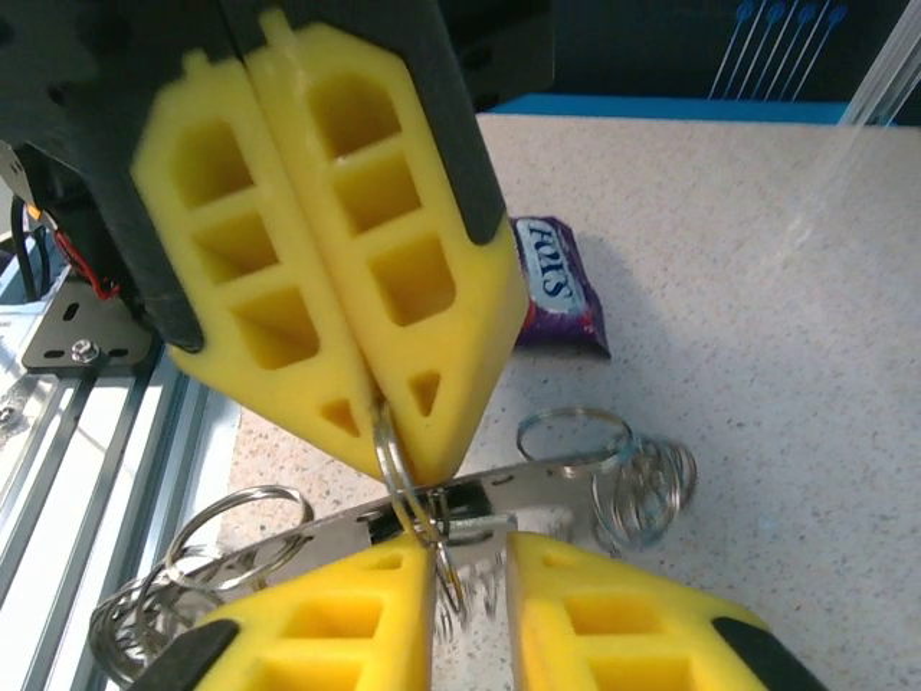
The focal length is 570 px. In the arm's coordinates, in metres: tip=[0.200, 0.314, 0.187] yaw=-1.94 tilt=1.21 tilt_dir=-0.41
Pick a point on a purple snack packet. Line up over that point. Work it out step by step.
Purple snack packet: pixel (559, 284)
Going straight down, the gripper lands: below the image
Offset right in the image ≈ 0.074 m
Offset up in the image ≈ 0.245 m
Image right, in the arm's axes = (cos(yaw), sin(yaw)) = (cos(-1.94), sin(-1.94)) = (-0.361, -0.933)
Image up, in the arm's axes = (-sin(yaw), cos(yaw)) = (0.933, -0.361)
Move = offset right × image right + offset up × image up = 0.074 × (-0.361, -0.933) + 0.245 × (0.933, -0.361) = (0.202, -0.157) m
Goal = tip + move = (0.200, 0.314) + (0.202, -0.157) = (0.402, 0.157) m
Distance to move = √(0.202² + (-0.157)²) = 0.256 m
Lined up already (within 0.02 m)? 0.256 ≥ 0.02, so no
